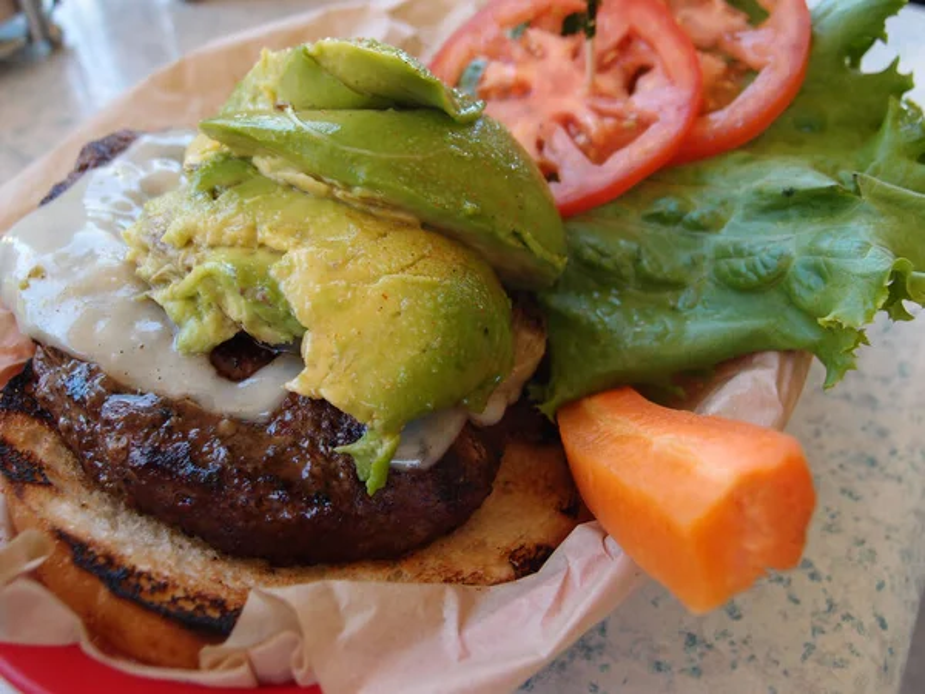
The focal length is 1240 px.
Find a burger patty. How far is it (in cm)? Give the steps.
Position in the image: (253, 472)
Edge pixels: (26, 389), (466, 518)
Size in the image = √((466 − 26)² + (518 − 389)²) = 459 px
True size ≈ 9.1 cm
Distance from the camera = focal length × true size / size in the image = 1240 × 9.1 / 459 = 24.6 cm
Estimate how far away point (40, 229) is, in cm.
28.4
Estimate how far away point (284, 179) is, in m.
0.253
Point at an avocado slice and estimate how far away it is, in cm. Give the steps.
Position in the image: (327, 296)
Edge pixels: (145, 213), (503, 380)
Size in the image = √((503 − 145)² + (380 − 213)²) = 395 px
True size ≈ 7.7 cm
Distance from the camera = focal length × true size / size in the image = 1240 × 7.7 / 395 = 24.2 cm
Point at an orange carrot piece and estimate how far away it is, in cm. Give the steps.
Position in the image: (691, 492)
Edge pixels: (558, 421), (802, 551)
Size in the image = √((802 − 558)² + (551 − 421)²) = 276 px
True size ≈ 5.0 cm
Distance from the camera = focal length × true size / size in the image = 1240 × 5.0 / 276 = 22.5 cm
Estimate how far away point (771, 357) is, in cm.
28.1
